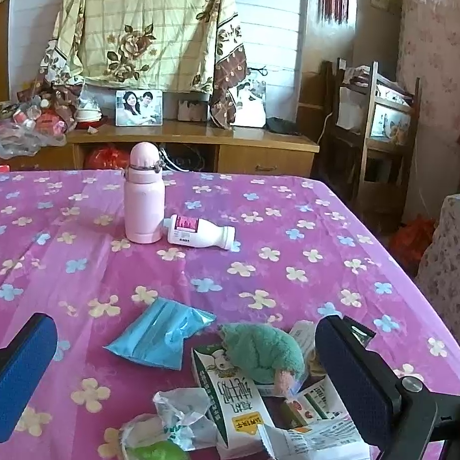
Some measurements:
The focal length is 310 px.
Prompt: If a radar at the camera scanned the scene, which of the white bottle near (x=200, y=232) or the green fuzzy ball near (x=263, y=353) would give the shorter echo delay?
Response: the green fuzzy ball

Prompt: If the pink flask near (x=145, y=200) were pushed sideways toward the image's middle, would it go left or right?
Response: right

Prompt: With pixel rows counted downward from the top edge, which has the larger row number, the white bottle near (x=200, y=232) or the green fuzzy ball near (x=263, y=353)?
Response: the green fuzzy ball

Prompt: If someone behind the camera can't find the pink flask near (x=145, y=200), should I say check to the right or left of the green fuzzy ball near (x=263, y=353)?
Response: left

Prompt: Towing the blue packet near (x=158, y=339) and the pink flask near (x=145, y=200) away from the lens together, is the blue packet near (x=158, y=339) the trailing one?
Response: yes

